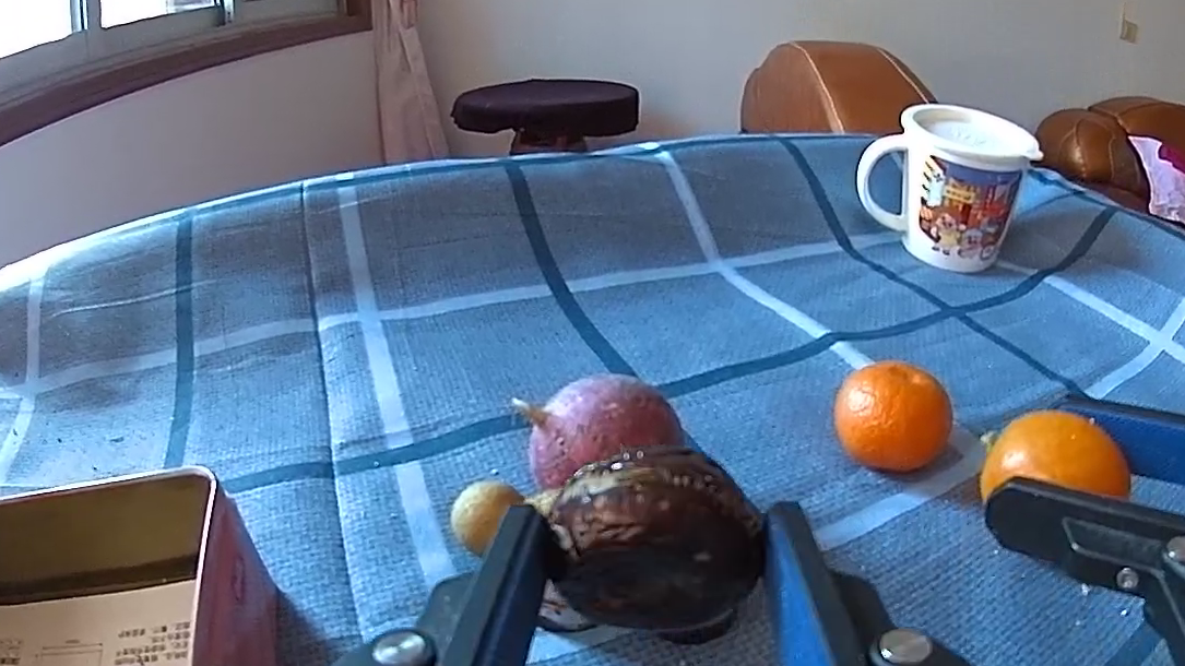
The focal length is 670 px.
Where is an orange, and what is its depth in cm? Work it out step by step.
Location: (892, 411)
Opposite edges: (892, 360), (892, 471)
Span in pixels = 471 − 360 = 111 px
Actual span ≈ 4.2 cm
Distance from the camera = focal length × actual span / span in pixels = 670 × 4.2 / 111 = 25.4 cm
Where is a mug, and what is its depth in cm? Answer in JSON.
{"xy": [966, 158], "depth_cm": 37.7}
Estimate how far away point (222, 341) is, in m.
0.289
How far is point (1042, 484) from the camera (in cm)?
12.6
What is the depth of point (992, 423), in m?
0.274
